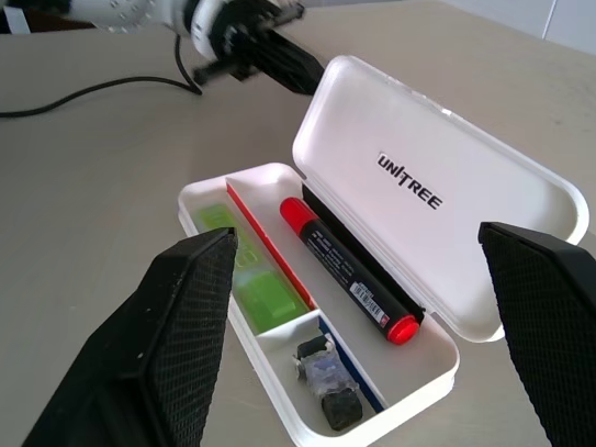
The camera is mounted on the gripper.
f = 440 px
Operator: To centre the red marker at 391,319 in a zoomed-in view, which direction should the image itself be dragged, right or left?
Robot: left
Operator: Knock the lime-green marker at 269,302 into the red marker at 391,319: which way does the red marker at 391,319 go on camera, right or left?
Robot: right
